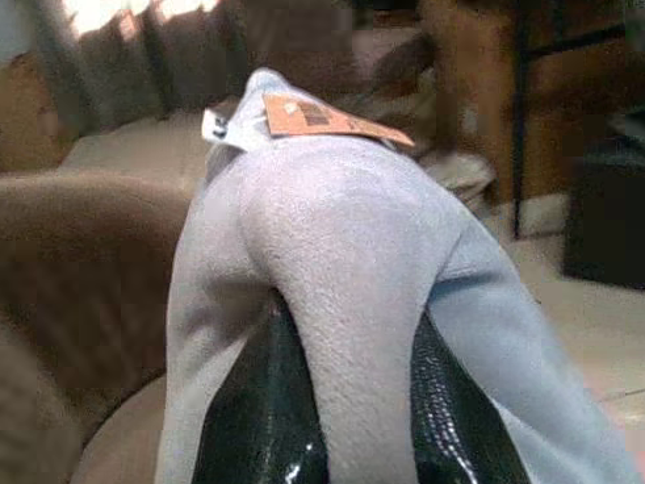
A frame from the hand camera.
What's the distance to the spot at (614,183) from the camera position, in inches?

The estimated depth of the spot at (614,183) from the camera is 39.2 inches.

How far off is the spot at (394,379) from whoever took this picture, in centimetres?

Along the camera's viewing axis, the spot at (394,379) is 6.3 centimetres out.

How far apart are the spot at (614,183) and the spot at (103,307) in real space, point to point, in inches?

A straight line from the spot at (614,183) to the spot at (103,307) would be 35.1 inches long.

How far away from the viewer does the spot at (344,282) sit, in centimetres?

The z-distance from the camera to the spot at (344,282) is 6.9 centimetres.

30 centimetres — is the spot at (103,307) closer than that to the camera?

nope

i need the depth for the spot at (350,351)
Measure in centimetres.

The distance from the camera to the spot at (350,351) is 6.4 centimetres.

